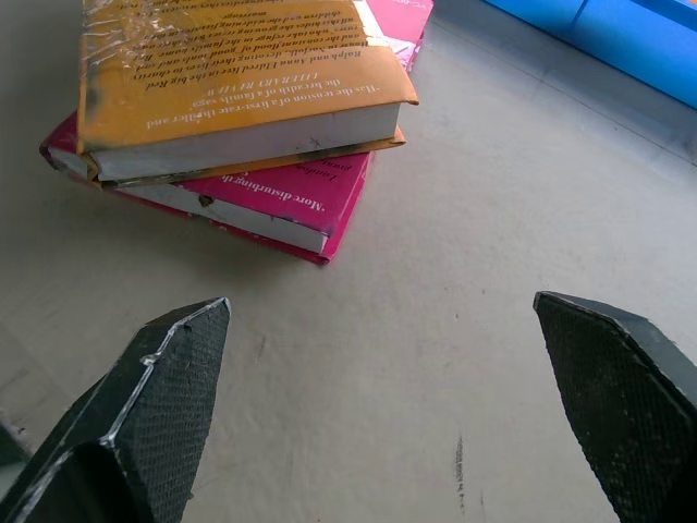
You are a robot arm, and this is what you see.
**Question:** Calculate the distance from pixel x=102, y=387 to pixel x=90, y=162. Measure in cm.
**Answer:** A string stretched from pixel x=102, y=387 to pixel x=90, y=162 would measure 12.3 cm.

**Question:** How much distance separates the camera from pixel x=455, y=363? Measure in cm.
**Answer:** The z-distance from the camera to pixel x=455, y=363 is 17.1 cm.

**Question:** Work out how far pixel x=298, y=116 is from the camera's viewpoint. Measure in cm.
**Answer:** Pixel x=298, y=116 is at a depth of 15.7 cm.

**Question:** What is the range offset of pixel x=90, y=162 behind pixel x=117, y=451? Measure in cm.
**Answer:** The depth offset of pixel x=90, y=162 relative to pixel x=117, y=451 is 10.1 cm.

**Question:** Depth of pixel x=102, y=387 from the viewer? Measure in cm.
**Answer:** Relative to the camera, pixel x=102, y=387 sits at a depth of 6.3 cm.

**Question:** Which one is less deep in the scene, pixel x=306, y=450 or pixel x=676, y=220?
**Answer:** From the camera's viewpoint, the closer of pixel x=306, y=450 and pixel x=676, y=220 is pixel x=306, y=450.

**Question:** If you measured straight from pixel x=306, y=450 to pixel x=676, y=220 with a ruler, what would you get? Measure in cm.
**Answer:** The Euclidean distance from pixel x=306, y=450 to pixel x=676, y=220 measures 22.8 cm.

